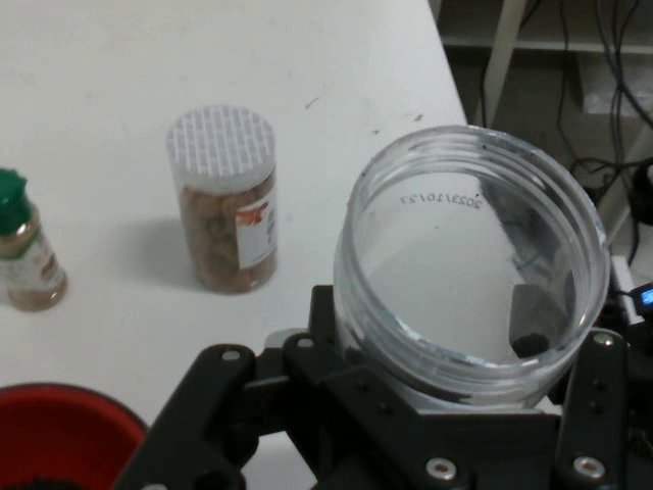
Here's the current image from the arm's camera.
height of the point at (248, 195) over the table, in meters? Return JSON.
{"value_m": 0.097}

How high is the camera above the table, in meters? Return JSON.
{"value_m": 0.362}

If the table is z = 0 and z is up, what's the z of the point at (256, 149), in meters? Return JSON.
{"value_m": 0.118}

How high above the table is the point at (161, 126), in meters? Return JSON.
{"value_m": 0.000}

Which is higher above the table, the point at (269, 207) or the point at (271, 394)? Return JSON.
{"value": "point at (271, 394)"}

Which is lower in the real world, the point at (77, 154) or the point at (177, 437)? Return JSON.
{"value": "point at (77, 154)"}

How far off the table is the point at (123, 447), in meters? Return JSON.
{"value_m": 0.049}

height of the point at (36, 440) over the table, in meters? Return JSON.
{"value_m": 0.036}

